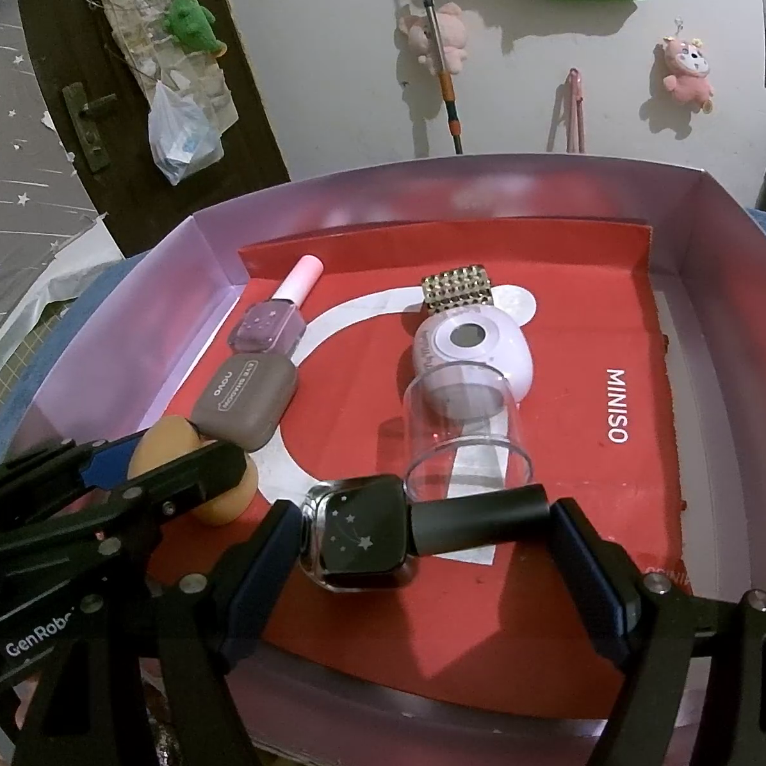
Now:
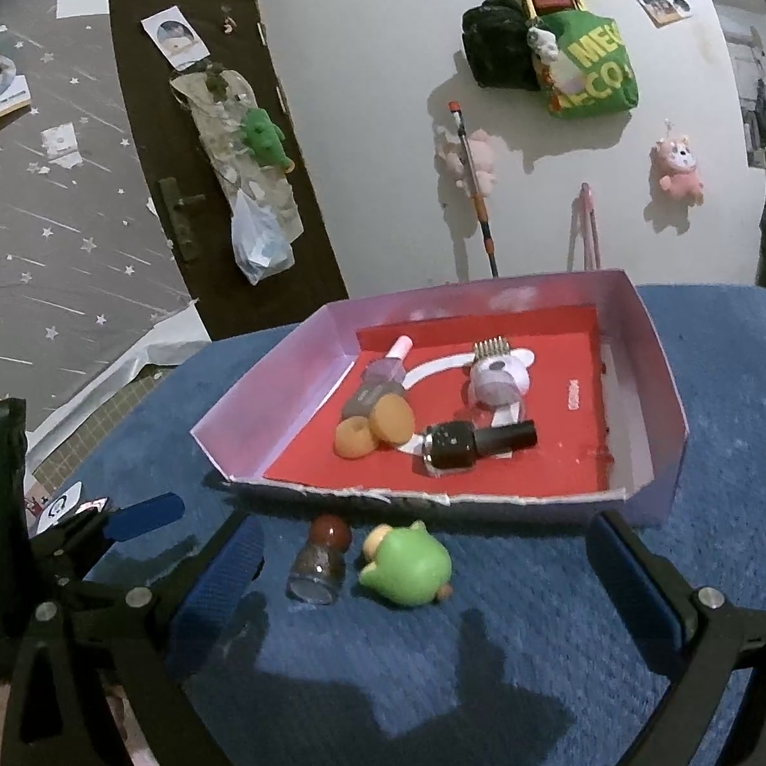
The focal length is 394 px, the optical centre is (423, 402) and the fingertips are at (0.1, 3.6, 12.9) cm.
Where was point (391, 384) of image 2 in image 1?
[269, 359]
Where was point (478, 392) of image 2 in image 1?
[428, 398]
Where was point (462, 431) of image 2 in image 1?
[385, 518]
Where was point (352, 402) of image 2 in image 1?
[206, 397]
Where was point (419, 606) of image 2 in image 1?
out of view
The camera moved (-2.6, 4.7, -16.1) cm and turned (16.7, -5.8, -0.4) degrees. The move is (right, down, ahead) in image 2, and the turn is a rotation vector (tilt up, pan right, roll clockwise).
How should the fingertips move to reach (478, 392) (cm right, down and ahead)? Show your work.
Same point in image 1: (428, 398)
Lens distortion: small
With the camera's turn undone = (428, 398) rotated by (-16.7, 5.8, 0.4) degrees = (469, 517)
Shift in y = 517 - 392 = 125 px
Pixels from centre = 517 - 402 = 115 px
Depth = (focal length * move down - pixels from centre * move ahead) / shift = (394 * 4.7 - 115 * (-16.1)) / 125 = (1851.8 - (-1851.5)) / 125 = 3703.3 / 125 = 29.6 cm
Right of the camera = (x - centre x) * depth / focal length = (478 - 423) * 29.6 / 394 = 4.1 cm
Down from the camera = (y - centre y) * depth / focal length = (392 - 402) * 29.6 / 394 = -0.8 cm
From the fingertips = (right, down, depth) - fingertips = (4.1, -0.8, 29.6) - (0.1, 3.6, 12.9) = (4.0, -4.4, 16.7) cm
Would the fingertips close on that exact spot? no
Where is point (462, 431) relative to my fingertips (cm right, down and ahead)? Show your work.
Same point in image 1: (385, 518)
Lens distortion: small
With the camera's turn undone = (385, 518) rotated by (-16.7, 5.8, 0.4) degrees = (421, 658)
Shift in y = 658 - 431 = 227 px
Pixels from centre = 658 - 402 = 256 px
Depth = (focal length * move down - pixels from centre * move ahead) / shift = (394 * 4.7 - 256 * (-16.1)) / 227 = (1851.8 - (-4121.6)) / 227 = 5973.4 / 227 = 26.3 cm
Right of the camera = (x - centre x) * depth / focal length = (462 - 423) * 26.3 / 394 = 2.6 cm
Down from the camera = (y - centre y) * depth / focal length = (431 - 402) * 26.3 / 394 = 1.9 cm
From the fingertips = (right, down, depth) - fingertips = (2.6, 1.9, 26.3) - (0.1, 3.6, 12.9) = (2.5, -1.7, 13.4) cm
Would the fingertips close on that exact spot? no
